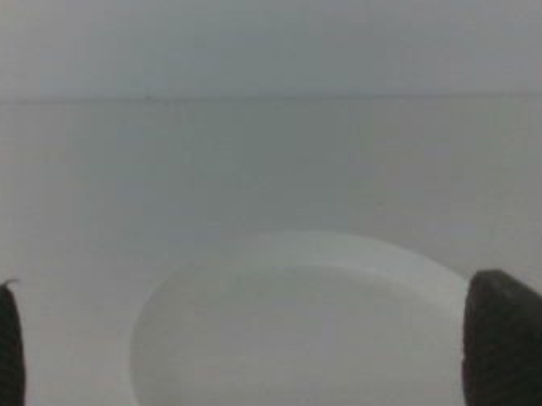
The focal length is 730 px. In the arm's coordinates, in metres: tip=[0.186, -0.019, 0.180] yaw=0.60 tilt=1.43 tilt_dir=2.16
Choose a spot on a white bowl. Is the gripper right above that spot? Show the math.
White bowl: at (292, 328)
Going straight down, the gripper lands: below the image
Offset right in the image ≈ 0.043 m
Offset up in the image ≈ 0.199 m
Image right, in the arm's axes = (cos(yaw), sin(yaw)) = (cos(0.60), sin(0.60)) = (0.825, 0.565)
Image up, in the arm's axes = (-sin(yaw), cos(yaw)) = (-0.565, 0.825)
Move = offset right × image right + offset up × image up = 0.043 × (0.825, 0.565) + 0.199 × (-0.565, 0.825) = (-0.077, 0.188) m
Goal = tip + move = (0.186, -0.019) + (-0.077, 0.188) = (0.109, 0.169) m
Length of the move = √((-0.077)² + 0.188²) = 0.203 m
Lined up (within 0.02 m)? 0.203 ≥ 0.02, so no
